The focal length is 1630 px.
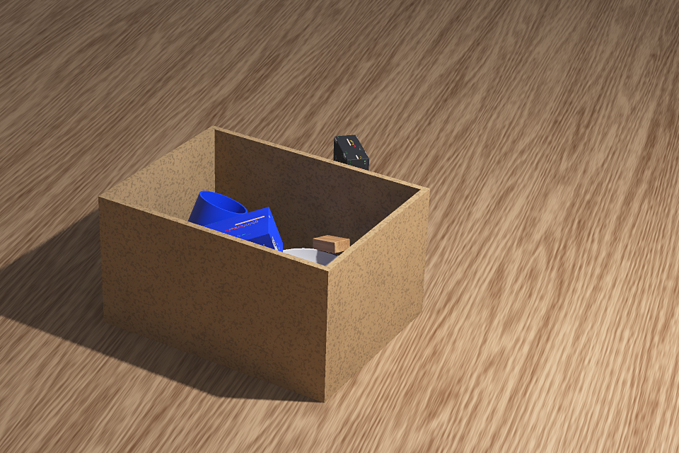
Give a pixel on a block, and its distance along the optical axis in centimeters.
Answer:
(331, 243), 249.3 centimeters

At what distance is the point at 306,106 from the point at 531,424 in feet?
3.687

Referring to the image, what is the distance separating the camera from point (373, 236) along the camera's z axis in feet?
7.709

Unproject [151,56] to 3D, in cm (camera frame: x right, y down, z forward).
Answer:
(-40.0, -35.9, 346.2)

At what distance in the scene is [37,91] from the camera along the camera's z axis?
10.785 ft

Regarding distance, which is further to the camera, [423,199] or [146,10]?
[146,10]

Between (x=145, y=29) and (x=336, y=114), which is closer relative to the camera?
(x=336, y=114)

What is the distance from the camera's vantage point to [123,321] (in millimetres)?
2510

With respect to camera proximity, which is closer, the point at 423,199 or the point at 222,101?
the point at 423,199

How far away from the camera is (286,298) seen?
7.593 ft

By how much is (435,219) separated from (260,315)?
0.596 meters

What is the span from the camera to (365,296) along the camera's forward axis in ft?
7.817

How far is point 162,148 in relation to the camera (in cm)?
307.7

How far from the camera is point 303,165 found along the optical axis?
2579mm

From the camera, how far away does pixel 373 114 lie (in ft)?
10.630

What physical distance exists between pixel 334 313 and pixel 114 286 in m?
0.382

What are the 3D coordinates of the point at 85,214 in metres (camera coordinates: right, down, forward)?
(-0.441, -0.020, 2.837)

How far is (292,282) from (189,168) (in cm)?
39.7
